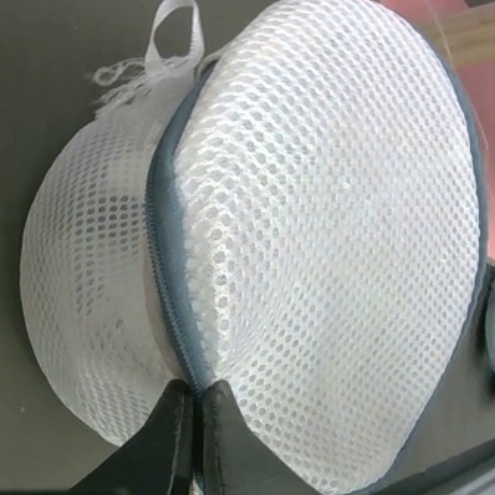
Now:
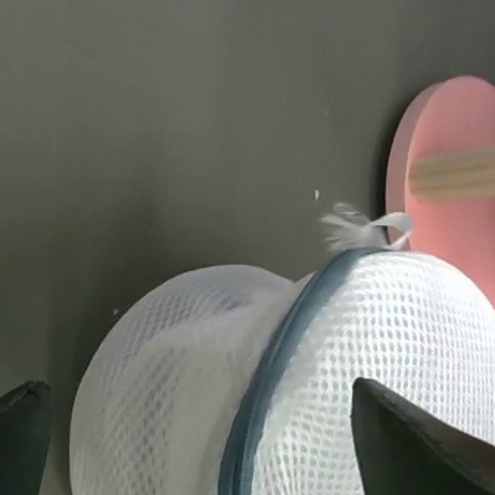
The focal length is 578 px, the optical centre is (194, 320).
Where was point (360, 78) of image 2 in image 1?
out of view
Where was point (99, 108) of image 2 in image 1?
out of view
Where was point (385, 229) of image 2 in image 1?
hidden
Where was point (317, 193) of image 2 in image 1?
hidden
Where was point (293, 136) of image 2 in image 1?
out of view
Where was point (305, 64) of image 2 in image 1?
out of view
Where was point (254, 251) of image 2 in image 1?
hidden
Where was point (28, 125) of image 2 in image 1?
out of view
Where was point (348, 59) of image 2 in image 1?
out of view
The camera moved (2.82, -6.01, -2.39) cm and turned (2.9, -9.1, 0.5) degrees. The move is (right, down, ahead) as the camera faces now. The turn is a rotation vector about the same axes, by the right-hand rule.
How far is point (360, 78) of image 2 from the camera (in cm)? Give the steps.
Same point in image 1: out of view, so can't triangulate
Depth ≈ 37.2 cm
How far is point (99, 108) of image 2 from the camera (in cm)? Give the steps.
Same point in image 1: out of view, so can't triangulate
Depth ≈ 26.6 cm
